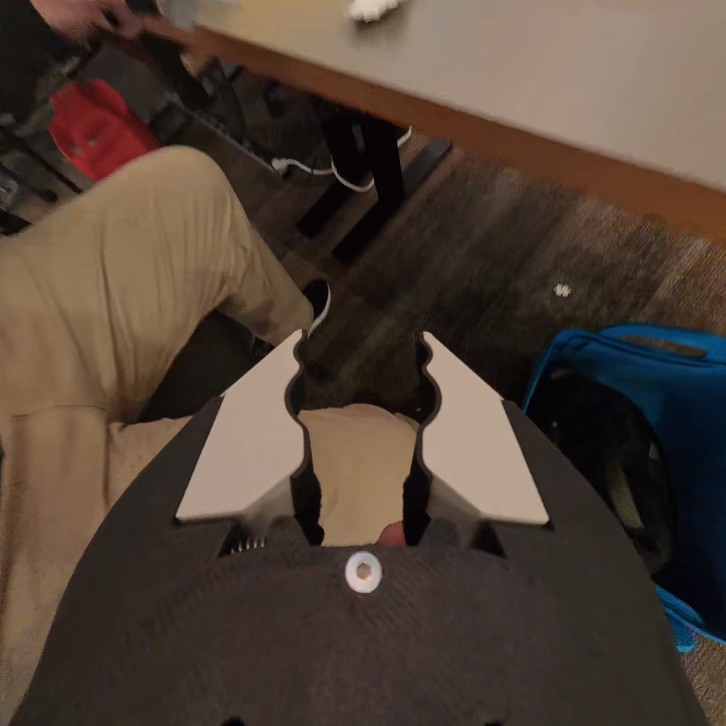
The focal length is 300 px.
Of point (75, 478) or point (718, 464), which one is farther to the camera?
point (718, 464)

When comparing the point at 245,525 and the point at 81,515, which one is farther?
the point at 81,515

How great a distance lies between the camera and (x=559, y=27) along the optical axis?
0.227 meters

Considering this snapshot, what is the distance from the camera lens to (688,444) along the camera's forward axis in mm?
604

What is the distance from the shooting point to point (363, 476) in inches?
9.11

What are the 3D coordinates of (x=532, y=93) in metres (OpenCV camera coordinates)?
(0.120, -0.191, 0.216)

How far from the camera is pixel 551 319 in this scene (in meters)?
0.830

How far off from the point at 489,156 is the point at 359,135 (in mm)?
1063

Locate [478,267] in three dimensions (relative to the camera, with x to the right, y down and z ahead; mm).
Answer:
(352, -292, 927)

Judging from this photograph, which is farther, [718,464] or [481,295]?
[481,295]

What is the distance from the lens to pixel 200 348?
460 mm

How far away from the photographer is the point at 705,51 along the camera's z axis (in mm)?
192

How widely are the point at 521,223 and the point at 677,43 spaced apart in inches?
32.18

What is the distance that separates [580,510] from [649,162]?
22.7 cm

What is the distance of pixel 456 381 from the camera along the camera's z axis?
9.9 centimetres

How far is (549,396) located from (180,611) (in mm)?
699

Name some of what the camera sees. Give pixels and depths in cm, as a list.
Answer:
- tan trouser leg (118, 275): 37.4 cm

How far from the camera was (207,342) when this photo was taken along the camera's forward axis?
0.466 metres
